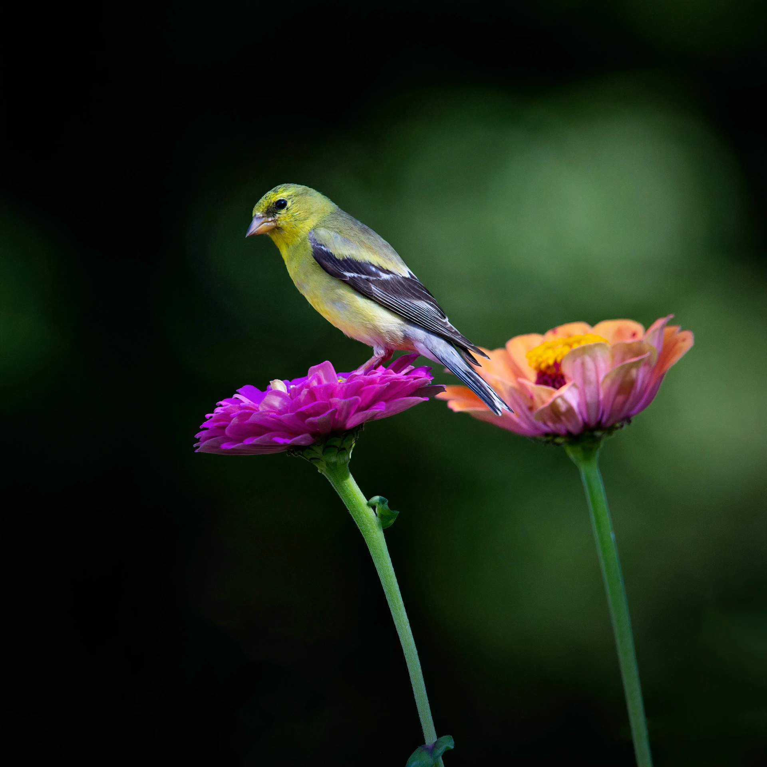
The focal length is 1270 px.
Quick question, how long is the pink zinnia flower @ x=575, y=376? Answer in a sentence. I'd say 0.075 metres.
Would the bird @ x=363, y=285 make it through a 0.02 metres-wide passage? No
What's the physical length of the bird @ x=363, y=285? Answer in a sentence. It comes to about 0.131 metres.
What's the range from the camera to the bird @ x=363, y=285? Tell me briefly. About 0.497 metres.
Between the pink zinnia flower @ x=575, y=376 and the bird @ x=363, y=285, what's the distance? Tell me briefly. Around 0.143 metres.
